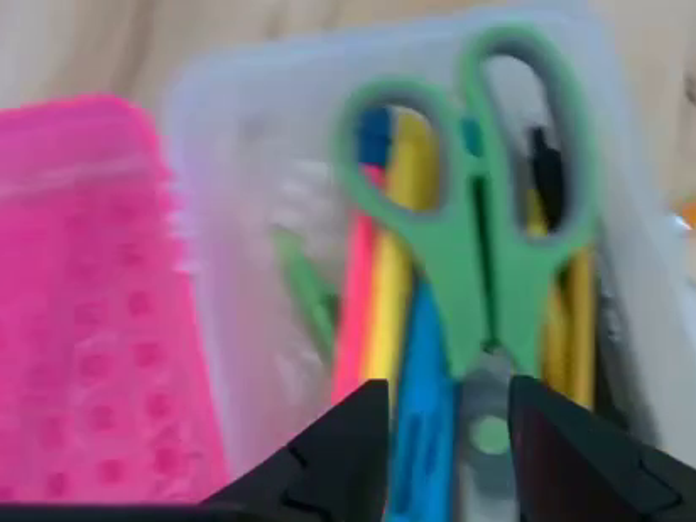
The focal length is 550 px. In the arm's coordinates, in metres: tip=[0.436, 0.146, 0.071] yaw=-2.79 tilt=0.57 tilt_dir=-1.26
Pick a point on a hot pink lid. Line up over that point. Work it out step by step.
Hot pink lid: pixel (46, 304)
Spot straight below the gripper: (434, 413)
Error right in the image ≈ -0.126 m
Error up in the image ≈ 0.034 m
Image right, in the arm's axes = (cos(yaw), sin(yaw)) = (cos(-2.79), sin(-2.79)) = (-0.939, -0.344)
Image up, in the arm's axes = (-sin(yaw), cos(yaw)) = (0.344, -0.939)
Move = error right × image right + error up × image up = -0.126 × (-0.939, -0.344) + 0.034 × (0.344, -0.939) = (0.130, 0.011) m
New position = tip + move = (0.436, 0.146) + (0.130, 0.011) = (0.566, 0.157) m
Length of the move = √(0.130² + 0.011²) = 0.130 m
Lined up before the move (within 0.02 m)? 0.130 ≥ 0.02, so no
